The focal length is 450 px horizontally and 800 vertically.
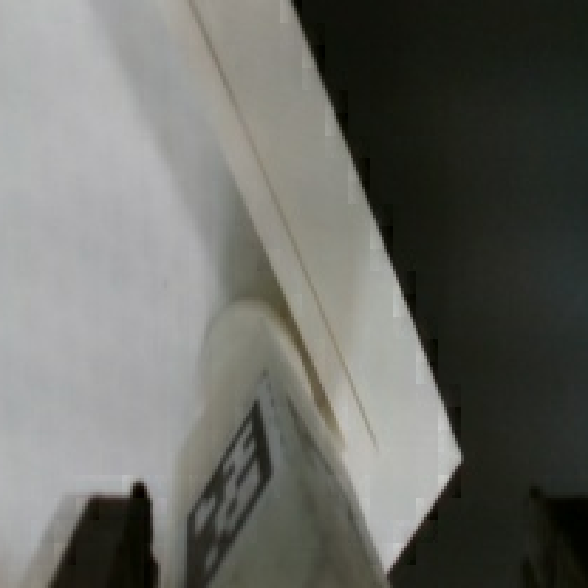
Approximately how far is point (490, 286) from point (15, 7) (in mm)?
162

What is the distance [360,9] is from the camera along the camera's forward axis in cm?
14.5

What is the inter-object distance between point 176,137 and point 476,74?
0.103 meters

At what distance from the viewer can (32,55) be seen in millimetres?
129

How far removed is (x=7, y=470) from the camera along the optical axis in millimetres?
141

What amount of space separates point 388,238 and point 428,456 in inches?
1.74

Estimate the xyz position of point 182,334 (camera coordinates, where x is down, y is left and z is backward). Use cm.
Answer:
(0.7, 3.6, -14.5)

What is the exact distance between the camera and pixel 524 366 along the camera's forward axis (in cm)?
17.0

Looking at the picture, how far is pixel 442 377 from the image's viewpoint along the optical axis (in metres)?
0.164

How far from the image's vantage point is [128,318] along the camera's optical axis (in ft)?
0.465

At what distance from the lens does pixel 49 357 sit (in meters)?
0.139

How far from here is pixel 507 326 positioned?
16.7 cm

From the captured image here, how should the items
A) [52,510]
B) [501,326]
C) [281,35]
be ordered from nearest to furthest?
[281,35] < [52,510] < [501,326]

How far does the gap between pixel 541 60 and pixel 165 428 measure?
0.492 ft

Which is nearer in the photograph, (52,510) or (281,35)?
(281,35)

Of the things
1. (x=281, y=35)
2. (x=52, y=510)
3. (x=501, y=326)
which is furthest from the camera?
(x=501, y=326)

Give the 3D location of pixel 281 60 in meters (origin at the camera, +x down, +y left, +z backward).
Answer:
(-0.034, 0.003, -0.115)

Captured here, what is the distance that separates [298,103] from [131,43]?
53mm

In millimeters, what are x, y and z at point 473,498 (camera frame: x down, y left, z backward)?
(45, -70, -172)

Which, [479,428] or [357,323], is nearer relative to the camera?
[357,323]

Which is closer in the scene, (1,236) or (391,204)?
(1,236)

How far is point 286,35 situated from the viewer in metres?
0.115
